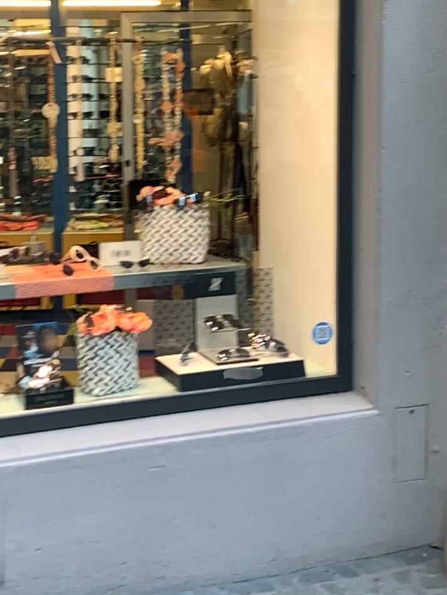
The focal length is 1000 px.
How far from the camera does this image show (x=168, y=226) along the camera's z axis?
420cm

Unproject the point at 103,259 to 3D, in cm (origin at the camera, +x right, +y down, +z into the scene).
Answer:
(-49, -16, 412)

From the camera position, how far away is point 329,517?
391cm

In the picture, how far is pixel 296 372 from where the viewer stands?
403cm

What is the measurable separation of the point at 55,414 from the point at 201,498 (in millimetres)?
602

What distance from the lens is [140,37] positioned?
3.99 m

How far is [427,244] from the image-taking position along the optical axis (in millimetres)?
3848

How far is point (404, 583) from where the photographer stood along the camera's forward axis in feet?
12.5

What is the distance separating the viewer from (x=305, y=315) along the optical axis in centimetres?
423

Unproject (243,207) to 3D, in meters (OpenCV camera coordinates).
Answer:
(0.09, -0.40, 4.47)

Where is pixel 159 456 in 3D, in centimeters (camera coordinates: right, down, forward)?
(-22, 55, 358)

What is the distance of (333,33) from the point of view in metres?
3.74

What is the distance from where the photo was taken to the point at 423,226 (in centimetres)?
383
